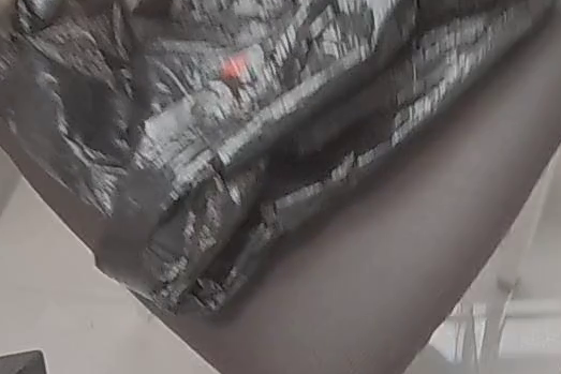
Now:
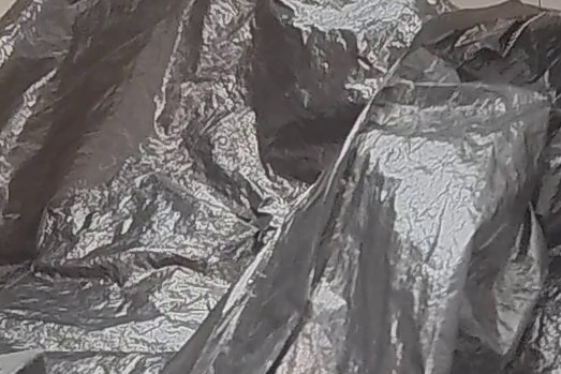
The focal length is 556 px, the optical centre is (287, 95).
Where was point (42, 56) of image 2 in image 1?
out of view
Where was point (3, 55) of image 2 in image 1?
out of view
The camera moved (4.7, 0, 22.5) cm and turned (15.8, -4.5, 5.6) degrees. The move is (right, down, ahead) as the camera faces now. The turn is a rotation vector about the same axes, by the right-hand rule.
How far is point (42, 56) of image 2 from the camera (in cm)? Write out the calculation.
Same point in image 1: out of view, so can't triangulate
Estimated depth ≈ 23.3 cm
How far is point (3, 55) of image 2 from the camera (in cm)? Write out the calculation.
Same point in image 1: out of view, so can't triangulate
Estimated depth ≈ 22.6 cm
